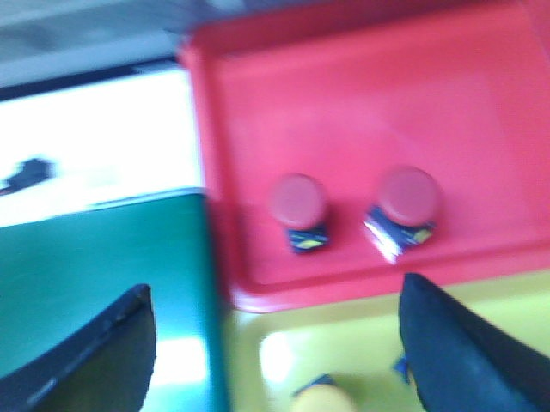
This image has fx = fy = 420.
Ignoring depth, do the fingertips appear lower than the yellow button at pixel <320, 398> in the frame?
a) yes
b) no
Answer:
b
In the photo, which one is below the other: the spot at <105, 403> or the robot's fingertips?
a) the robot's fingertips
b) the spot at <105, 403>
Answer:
b
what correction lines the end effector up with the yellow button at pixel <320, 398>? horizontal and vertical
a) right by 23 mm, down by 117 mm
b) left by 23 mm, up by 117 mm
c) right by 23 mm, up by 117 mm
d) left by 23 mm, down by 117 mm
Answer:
a
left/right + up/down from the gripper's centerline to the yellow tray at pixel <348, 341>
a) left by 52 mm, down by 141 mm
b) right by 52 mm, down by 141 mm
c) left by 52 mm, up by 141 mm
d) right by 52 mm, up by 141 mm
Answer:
b
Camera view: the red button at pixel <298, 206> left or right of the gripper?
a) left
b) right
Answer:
b
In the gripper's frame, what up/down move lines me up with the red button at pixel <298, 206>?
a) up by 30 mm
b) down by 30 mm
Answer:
b
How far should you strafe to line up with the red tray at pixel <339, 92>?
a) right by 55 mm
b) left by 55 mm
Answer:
a
